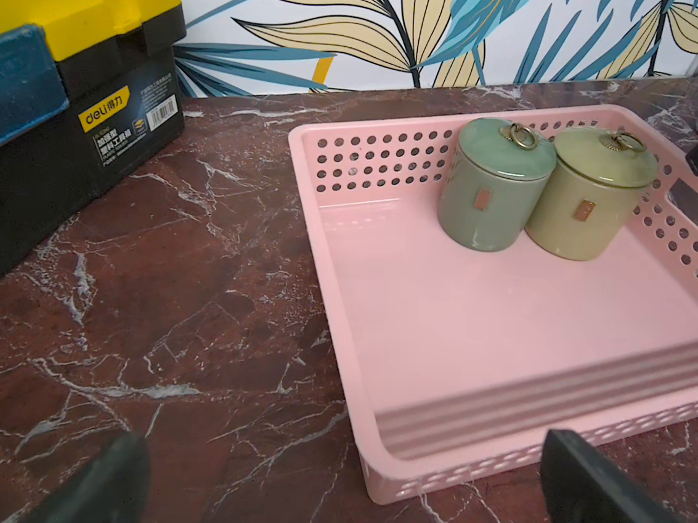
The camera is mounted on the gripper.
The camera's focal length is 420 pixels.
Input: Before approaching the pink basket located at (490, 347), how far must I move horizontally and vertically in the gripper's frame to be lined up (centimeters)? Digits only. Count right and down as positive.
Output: [11.0, 13.6]
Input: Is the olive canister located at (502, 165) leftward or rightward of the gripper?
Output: right
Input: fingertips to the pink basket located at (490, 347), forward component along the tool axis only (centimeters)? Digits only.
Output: 17.2
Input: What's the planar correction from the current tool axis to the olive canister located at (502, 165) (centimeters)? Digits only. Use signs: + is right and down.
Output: [12.4, 2.6]
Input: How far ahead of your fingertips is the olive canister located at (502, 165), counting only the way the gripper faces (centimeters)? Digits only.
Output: 24.1
